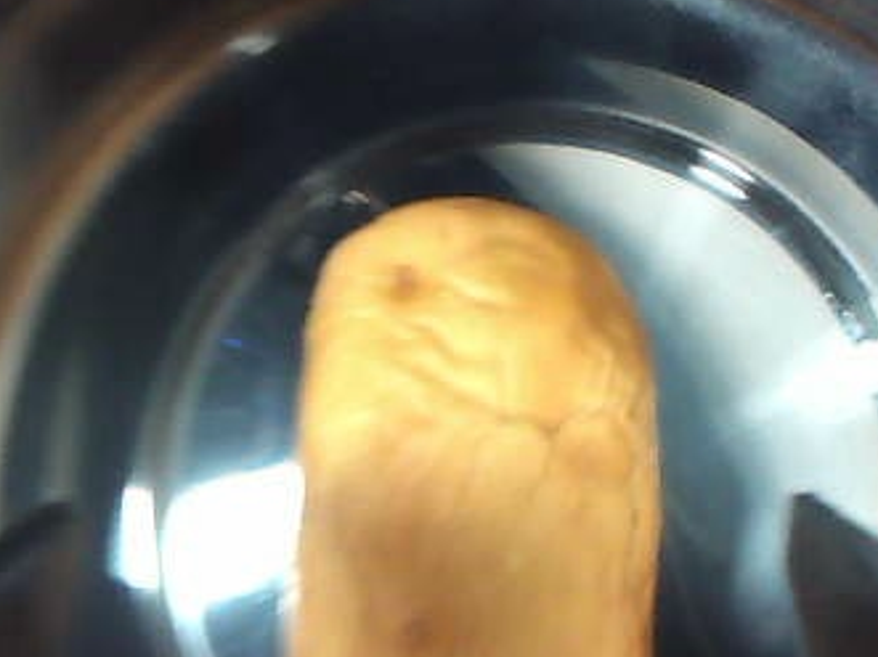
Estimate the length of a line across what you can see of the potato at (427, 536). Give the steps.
True span ≈ 4.5 cm
Edges: (300, 531), (655, 547)
Span in pixels = sqrt((655 - 300)^2 + (547 - 531)^2) = 355 px
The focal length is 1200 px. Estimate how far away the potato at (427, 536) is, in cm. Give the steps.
Distance = focal length * true span / span in pixels = 1200 * 4.5 / 355 = 15.2 cm
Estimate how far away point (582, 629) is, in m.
0.144
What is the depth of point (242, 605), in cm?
19.9
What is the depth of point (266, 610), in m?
0.198
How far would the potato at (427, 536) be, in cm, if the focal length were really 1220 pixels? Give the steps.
Distance = focal length * true span / span in pixels = 1220 * 4.5 / 355 = 15.5 cm
